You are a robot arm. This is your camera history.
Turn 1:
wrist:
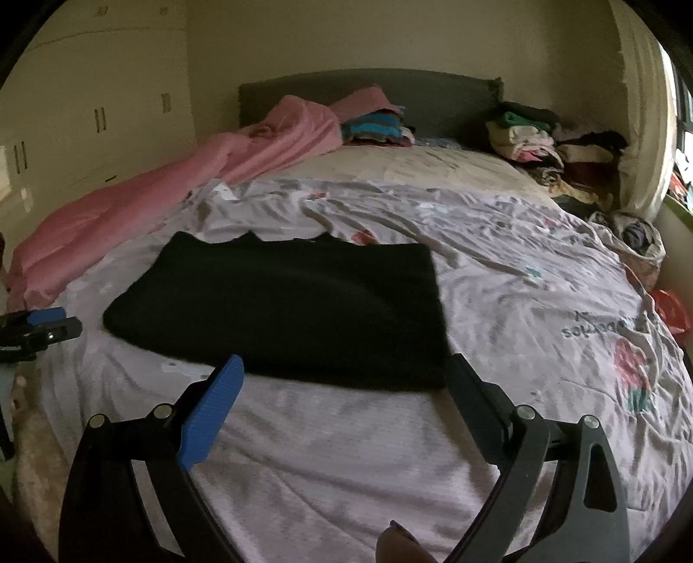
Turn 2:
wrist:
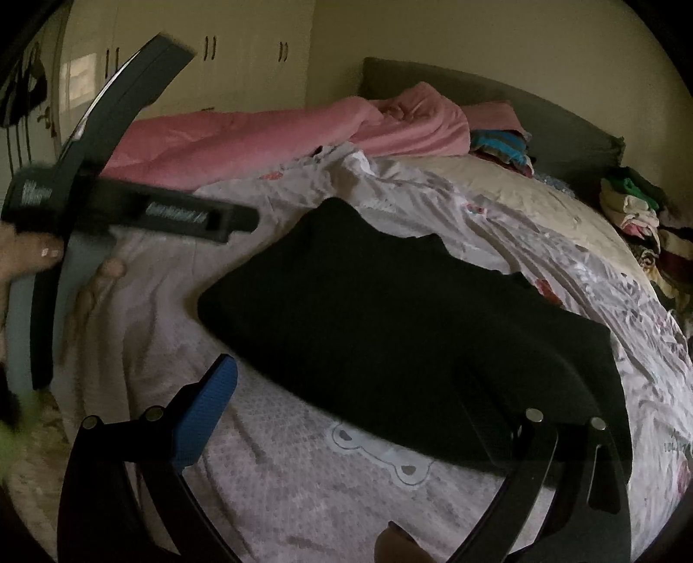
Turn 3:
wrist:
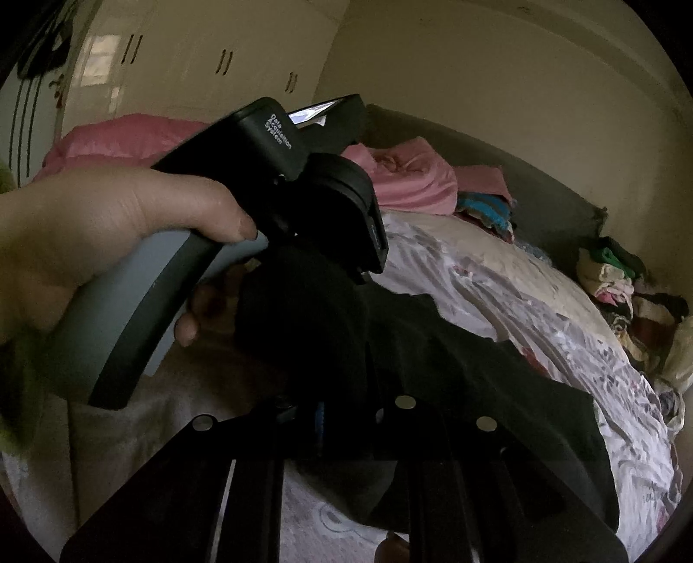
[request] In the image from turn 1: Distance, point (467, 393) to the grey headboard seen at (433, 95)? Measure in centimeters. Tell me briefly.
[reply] My estimate is 209.0 centimetres.
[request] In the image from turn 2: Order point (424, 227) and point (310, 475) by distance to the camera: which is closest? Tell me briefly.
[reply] That's point (310, 475).
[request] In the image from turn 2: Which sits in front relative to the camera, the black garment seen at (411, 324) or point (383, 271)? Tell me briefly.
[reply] The black garment seen at (411, 324) is in front.
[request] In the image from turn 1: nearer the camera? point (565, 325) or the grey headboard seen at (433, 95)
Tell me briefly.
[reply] Point (565, 325) is nearer.
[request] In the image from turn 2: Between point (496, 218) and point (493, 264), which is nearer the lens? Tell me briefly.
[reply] Closer: point (493, 264)
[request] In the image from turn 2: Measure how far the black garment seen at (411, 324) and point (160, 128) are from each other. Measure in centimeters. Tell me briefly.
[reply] Roughly 73.5 centimetres in a straight line.
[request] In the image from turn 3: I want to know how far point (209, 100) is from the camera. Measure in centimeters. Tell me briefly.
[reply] 147.9 centimetres or so.
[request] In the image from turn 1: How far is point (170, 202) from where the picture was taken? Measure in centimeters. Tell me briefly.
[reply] Looks like 62.7 centimetres.
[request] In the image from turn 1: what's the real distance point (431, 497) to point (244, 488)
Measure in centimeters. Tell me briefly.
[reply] Roughly 12.9 centimetres in a straight line.
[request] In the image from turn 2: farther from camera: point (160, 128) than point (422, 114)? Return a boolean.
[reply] false
